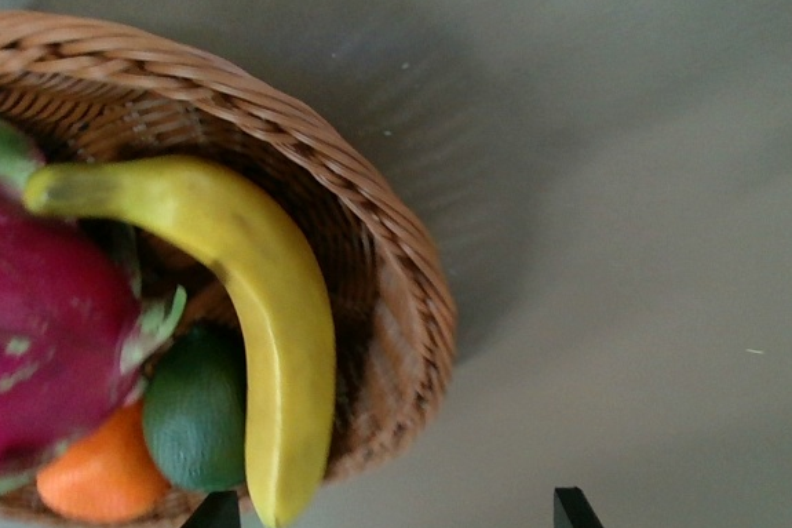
For the TCP to aim directly at the banana, the required in-plane correction is 0.076 m left and 0.094 m up.
For the TCP to aim directly at the basket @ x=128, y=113, the required in-plane correction is 0.105 m left and 0.128 m up.
Depth-wise, along the approach, the basket lies in front of the fingers by 0.055 m.
The approach-axis offset between the TCP and the banana is 0.038 m.
